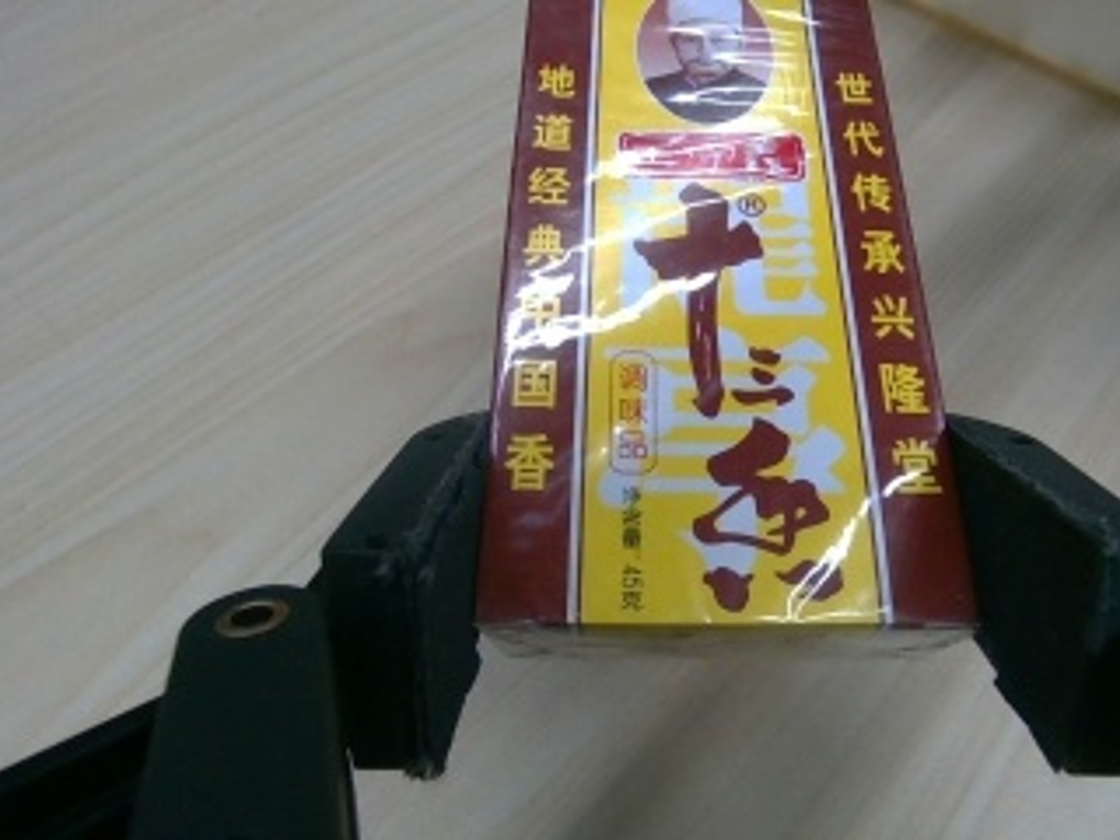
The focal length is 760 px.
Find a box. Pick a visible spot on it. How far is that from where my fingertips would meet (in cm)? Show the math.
Where the fingertips would meet: at (716, 470), depth: about 11.4 cm
Box: at (726, 505), depth: about 8.0 cm
Forward = object depth - fingertip depth = 8.0 - 11.4 = -3.4 cm
Right of the fingertips: about -0.2 cm
Down from the fingertips: about 0.1 cm
Distance = sqrt(forward^2 + right^2 + down^2) = sqrt((-3.4)^2 + (-0.2)^2 + 0.1^2) = 3.4 cm
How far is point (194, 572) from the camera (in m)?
0.171
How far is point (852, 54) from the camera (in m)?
0.108
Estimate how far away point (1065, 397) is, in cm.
19.2
